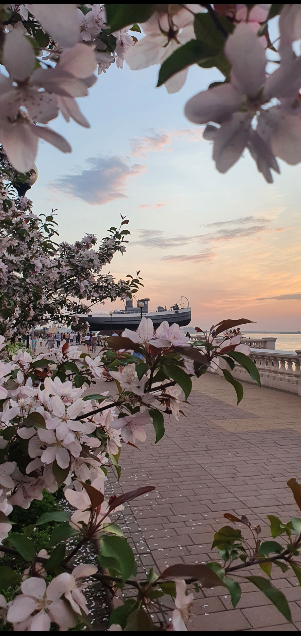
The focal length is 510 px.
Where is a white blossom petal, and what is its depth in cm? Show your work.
Position in the image: (246, 59)
Endpoints: (239, 24), (254, 96)
Span in pixels = √((254 - 239)² + (96 - 24)²) = 74 px
True span ≈ 2.5 cm
Depth = focal length × true span / span in pixels = 510 × 2.5 / 74 = 17.2 cm
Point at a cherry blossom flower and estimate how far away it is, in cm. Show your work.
Position in the image: (164, 42)
Endpoints: (138, 70), (189, 4)
Span in pixels = √((189 - 138)² + (70 - 4)²) = 83 px
True span ≈ 4.0 cm
Depth = focal length × true span / span in pixels = 510 × 4.0 / 83 = 24.6 cm
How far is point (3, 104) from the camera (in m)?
0.20
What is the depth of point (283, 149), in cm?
18.6
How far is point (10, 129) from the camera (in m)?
0.20
